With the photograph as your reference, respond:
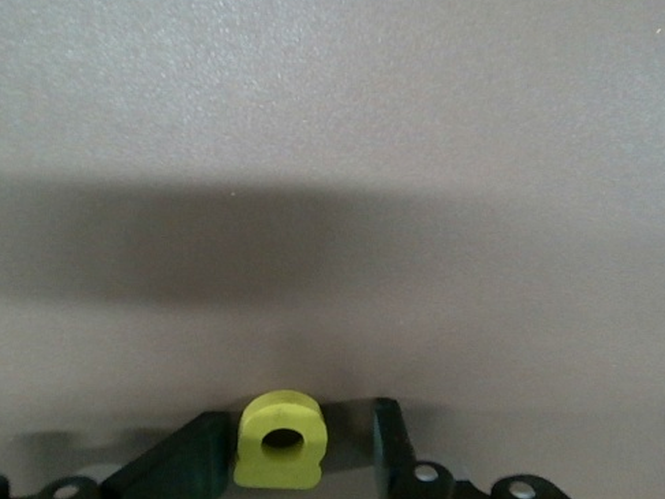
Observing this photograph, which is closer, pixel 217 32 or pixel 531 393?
pixel 217 32

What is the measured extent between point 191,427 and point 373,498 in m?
0.061

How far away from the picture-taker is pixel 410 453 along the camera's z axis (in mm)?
128

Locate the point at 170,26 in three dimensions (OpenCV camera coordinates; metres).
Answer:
(-0.039, -0.054, 0.125)

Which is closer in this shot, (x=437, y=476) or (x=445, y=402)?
(x=437, y=476)

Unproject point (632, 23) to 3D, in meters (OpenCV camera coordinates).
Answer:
(0.086, -0.065, 0.149)

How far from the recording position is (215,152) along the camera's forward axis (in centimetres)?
13.3

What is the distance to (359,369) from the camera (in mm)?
153

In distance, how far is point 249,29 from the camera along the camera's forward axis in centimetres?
12.9

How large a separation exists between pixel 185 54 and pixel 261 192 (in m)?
0.039

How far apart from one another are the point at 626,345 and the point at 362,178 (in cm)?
10.3

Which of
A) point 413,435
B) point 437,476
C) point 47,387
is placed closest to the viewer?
point 437,476

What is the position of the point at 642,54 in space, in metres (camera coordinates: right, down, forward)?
(0.090, -0.057, 0.151)

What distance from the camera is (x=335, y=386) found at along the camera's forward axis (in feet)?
0.501

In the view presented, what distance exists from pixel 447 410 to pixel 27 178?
0.131 meters

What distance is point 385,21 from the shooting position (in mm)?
135

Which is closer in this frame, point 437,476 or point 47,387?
point 437,476

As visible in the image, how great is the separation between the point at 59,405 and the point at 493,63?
14.7 cm

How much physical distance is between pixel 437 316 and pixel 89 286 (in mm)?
95

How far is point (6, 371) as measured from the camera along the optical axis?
5.28 inches

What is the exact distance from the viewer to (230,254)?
0.457 ft

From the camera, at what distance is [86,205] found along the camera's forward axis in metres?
0.130

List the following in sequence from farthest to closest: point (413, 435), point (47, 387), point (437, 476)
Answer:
point (413, 435)
point (47, 387)
point (437, 476)
